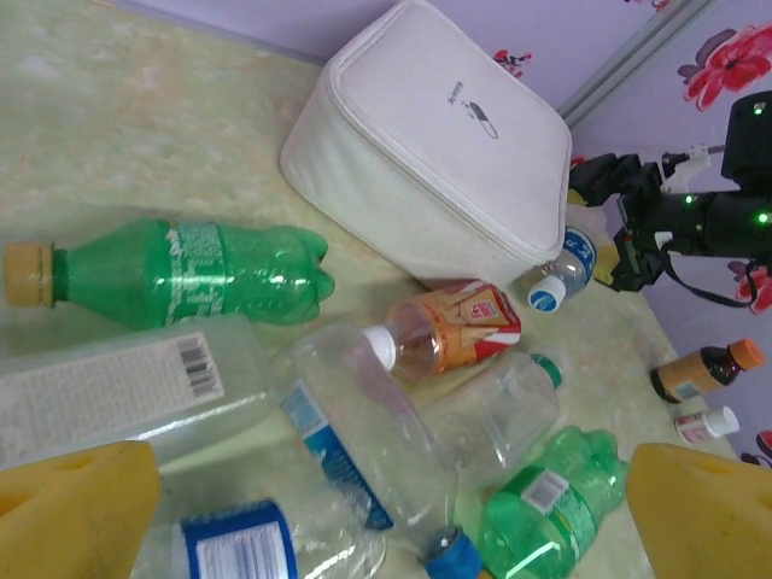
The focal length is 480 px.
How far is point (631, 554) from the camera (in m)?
0.381
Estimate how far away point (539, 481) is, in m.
0.304
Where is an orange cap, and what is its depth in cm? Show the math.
Pixel: (747, 354)
Opposite edges: (741, 340), (754, 367)
Size in pixels = √((754 − 741)² + (367 − 340)²) = 30 px
True size ≈ 2.8 cm
Depth = focal length × true size ÷ size in pixels = 480 × 2.8 ÷ 30 = 44.8 cm
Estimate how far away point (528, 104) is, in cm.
48.8
